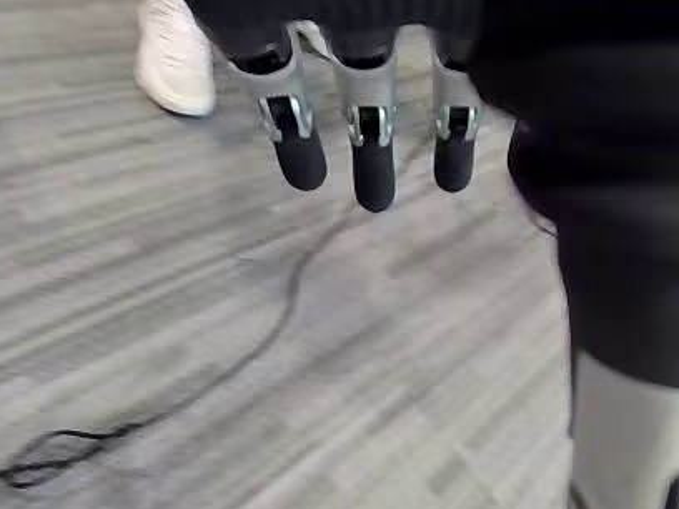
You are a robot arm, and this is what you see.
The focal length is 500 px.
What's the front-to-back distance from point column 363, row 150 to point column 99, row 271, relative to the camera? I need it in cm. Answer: 51.0 centimeters
